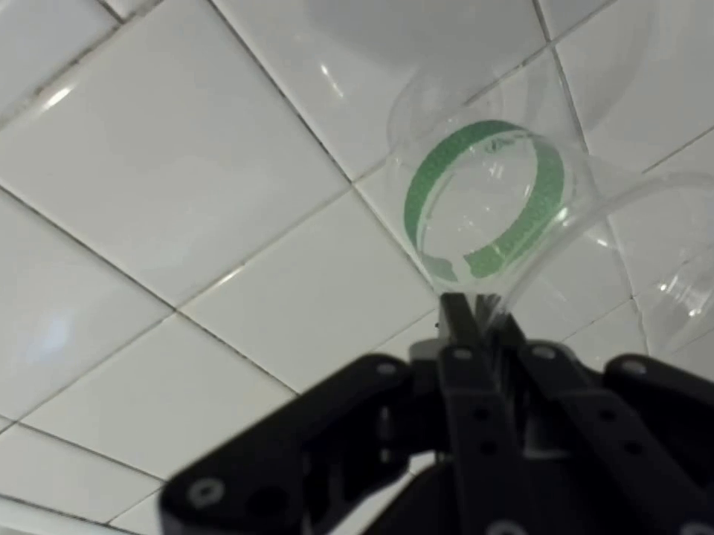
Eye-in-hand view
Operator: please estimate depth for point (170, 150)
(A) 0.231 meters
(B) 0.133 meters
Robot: (A) 0.231 meters
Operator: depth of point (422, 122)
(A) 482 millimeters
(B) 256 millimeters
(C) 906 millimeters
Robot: (B) 256 millimeters
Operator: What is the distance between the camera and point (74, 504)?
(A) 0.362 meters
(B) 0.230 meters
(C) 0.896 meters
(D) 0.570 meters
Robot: (A) 0.362 meters
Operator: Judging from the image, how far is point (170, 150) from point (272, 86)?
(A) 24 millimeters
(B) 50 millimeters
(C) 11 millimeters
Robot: (B) 50 millimeters
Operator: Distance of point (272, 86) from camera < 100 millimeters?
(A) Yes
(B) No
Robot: (B) No
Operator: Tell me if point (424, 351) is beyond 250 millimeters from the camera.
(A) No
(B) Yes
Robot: (A) No
